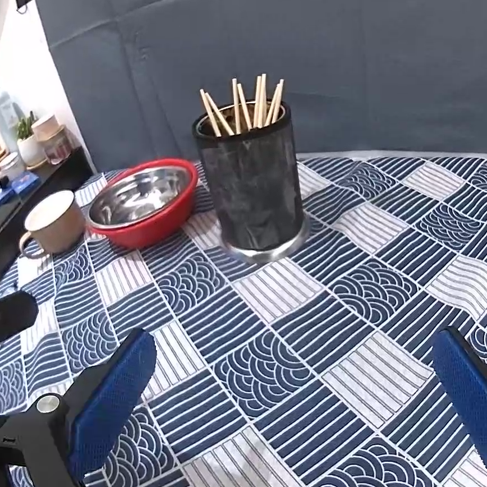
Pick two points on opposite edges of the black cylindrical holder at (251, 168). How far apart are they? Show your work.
Physical size ≈ 9.8 cm
Edge pixels: (210, 192), (298, 179)
Size in pixels = sqrt((298 - 210)^2 + (192 - 179)^2) = 89 px
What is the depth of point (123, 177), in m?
0.514
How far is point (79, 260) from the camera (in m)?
0.446
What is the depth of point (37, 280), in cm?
43.3
